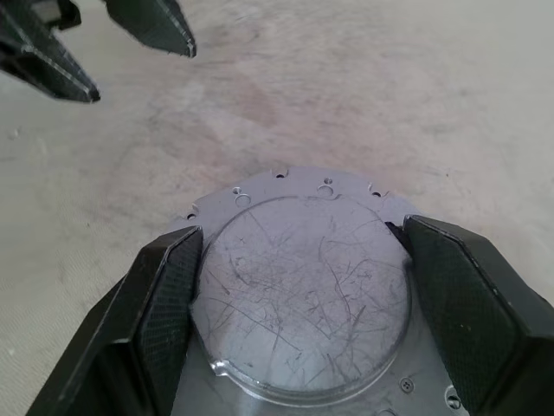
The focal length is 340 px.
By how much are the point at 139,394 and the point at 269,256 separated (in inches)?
1.77

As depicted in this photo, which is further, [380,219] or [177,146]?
[177,146]

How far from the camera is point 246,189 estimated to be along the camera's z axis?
114mm

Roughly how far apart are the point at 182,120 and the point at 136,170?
1.69 inches

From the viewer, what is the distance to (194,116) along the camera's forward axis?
0.659 ft

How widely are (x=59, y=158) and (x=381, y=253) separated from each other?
0.18 meters

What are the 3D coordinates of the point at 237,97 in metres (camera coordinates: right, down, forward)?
(-0.022, -0.068, 0.209)

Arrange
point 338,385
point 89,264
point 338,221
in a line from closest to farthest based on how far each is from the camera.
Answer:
point 338,385 → point 338,221 → point 89,264

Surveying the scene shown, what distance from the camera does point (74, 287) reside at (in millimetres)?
135

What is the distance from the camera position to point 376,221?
99 mm

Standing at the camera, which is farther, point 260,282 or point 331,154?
point 331,154

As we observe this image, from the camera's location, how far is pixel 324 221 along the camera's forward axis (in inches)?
3.93

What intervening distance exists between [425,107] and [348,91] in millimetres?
45

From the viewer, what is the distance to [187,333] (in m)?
0.08

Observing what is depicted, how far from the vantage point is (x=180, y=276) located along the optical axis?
8.1 cm

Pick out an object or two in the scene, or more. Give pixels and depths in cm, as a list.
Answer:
- scratched silvery lid [302, 295]: 8.6 cm

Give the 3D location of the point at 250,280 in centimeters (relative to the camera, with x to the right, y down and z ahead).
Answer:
(-0.6, 1.9, 9.0)

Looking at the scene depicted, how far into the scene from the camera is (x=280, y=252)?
9.4 centimetres
